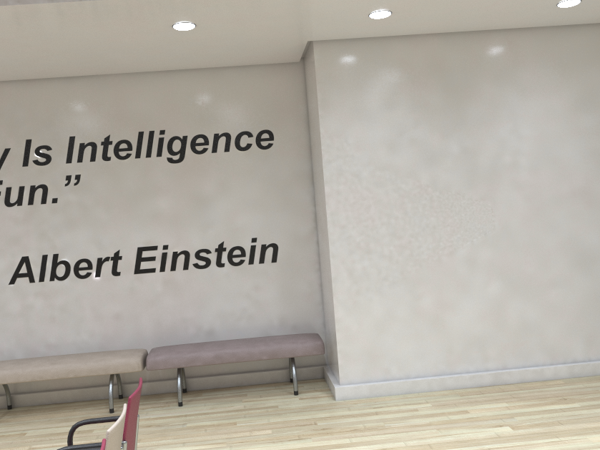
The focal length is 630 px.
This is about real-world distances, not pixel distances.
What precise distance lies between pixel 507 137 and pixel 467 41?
41.0 inches

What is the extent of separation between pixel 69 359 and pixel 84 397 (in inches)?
25.6

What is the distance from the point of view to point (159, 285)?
22.7 ft

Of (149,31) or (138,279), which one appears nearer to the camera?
(149,31)

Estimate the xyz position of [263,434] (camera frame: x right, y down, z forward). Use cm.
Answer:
(-31, 178, 542)

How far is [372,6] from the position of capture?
5.19 meters

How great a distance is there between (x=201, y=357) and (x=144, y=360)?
612 mm

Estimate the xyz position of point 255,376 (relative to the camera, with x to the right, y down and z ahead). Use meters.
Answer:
(-0.49, 1.66, 6.99)

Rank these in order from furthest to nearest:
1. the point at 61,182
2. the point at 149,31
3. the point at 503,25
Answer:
the point at 61,182
the point at 503,25
the point at 149,31

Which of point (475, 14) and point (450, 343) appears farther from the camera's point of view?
point (450, 343)

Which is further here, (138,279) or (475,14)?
(138,279)

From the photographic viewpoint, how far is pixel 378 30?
5951mm

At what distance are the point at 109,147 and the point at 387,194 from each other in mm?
3048

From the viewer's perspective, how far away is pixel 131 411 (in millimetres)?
3673

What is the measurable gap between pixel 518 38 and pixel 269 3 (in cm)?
284

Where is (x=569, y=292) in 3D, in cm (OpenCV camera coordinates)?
(270, 67, 648)

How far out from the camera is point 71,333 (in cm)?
685

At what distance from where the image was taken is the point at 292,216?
705cm

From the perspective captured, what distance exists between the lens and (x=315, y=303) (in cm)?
709

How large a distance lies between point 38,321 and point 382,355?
3.69 metres

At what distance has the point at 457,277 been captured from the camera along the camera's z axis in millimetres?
6365

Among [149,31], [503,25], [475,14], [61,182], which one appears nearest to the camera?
[149,31]

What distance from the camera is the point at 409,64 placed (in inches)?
247
